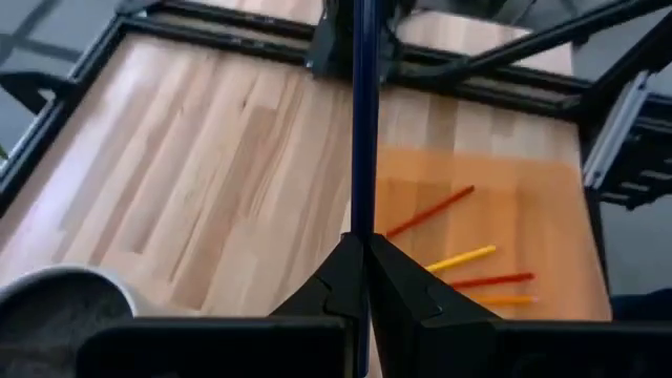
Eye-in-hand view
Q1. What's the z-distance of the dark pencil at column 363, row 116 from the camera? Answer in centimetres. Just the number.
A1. 9.7

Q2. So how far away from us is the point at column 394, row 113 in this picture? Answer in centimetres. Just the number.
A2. 50.4

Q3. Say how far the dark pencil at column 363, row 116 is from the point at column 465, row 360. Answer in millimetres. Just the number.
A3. 70

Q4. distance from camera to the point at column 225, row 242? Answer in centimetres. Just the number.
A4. 41.4

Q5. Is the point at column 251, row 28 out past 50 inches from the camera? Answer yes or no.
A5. No.

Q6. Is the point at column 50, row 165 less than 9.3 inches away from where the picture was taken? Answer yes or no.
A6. No.

